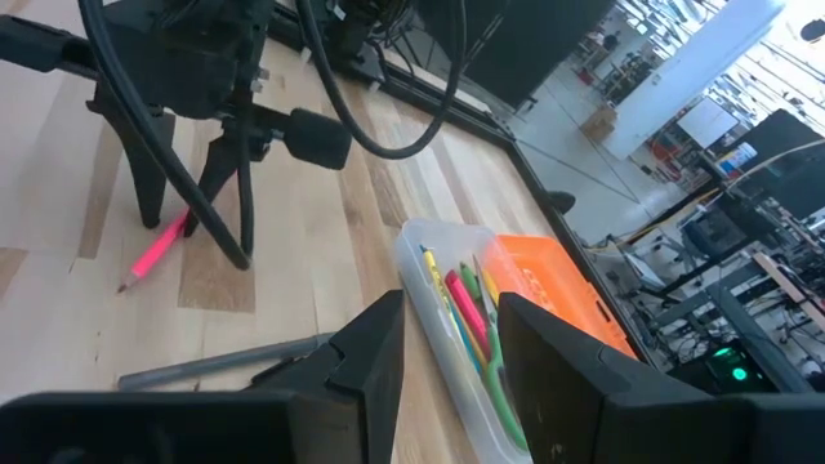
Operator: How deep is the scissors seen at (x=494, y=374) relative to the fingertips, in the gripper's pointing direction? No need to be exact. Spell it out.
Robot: Eighteen centimetres
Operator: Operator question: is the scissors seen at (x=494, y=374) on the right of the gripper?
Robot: Yes
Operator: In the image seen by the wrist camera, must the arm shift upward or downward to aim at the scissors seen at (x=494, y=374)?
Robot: Down
